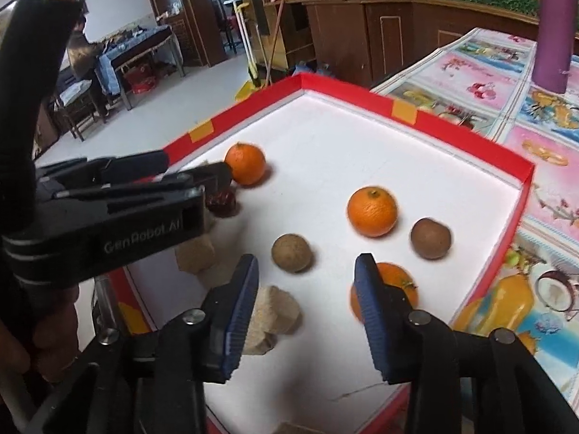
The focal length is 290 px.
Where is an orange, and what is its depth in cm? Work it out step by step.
Location: (373, 208)
Opposite edges: (346, 211), (397, 211)
Size in pixels = 397 − 346 = 51 px
Real size ≈ 3.0 cm
Distance from the camera = focal length × real size / size in pixels = 290 × 3.0 / 51 = 17.1 cm
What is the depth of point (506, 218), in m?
0.174
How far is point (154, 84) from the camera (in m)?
3.345
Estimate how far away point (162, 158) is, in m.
0.198
